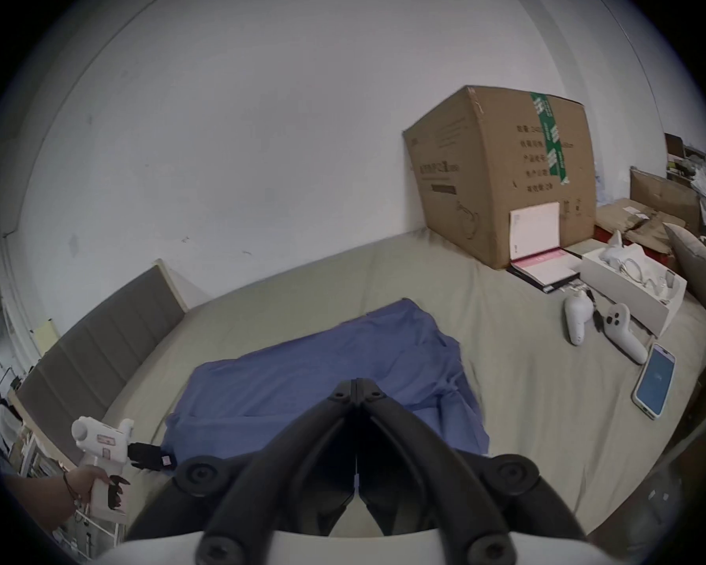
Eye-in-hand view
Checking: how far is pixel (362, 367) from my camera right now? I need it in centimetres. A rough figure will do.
Pixel (362, 367) sits about 39 cm away.
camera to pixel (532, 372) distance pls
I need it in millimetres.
I'd estimate 254 mm.
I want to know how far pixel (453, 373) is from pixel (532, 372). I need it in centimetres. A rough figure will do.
13 cm
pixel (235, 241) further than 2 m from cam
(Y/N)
N
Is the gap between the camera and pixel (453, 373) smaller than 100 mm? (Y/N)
N
